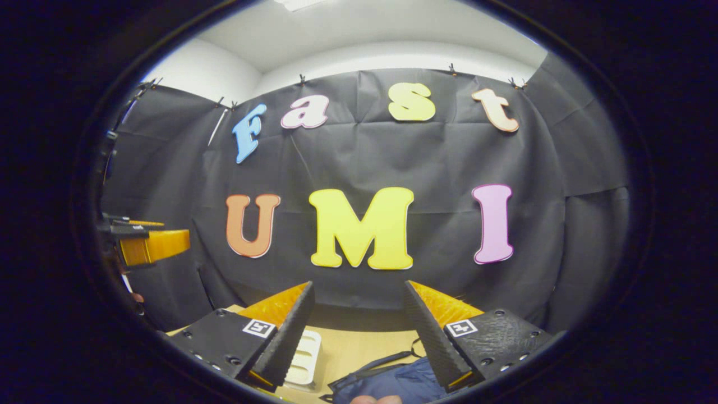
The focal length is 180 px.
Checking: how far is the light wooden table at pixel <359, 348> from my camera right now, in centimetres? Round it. approx. 55 cm
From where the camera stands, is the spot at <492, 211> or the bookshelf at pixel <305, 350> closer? the bookshelf at pixel <305, 350>
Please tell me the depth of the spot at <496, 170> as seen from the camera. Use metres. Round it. approx. 0.50 m
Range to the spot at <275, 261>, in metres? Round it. approx. 0.66 m
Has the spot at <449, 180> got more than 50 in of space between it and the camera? no
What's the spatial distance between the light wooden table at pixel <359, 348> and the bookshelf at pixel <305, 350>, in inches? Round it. approx. 13 in
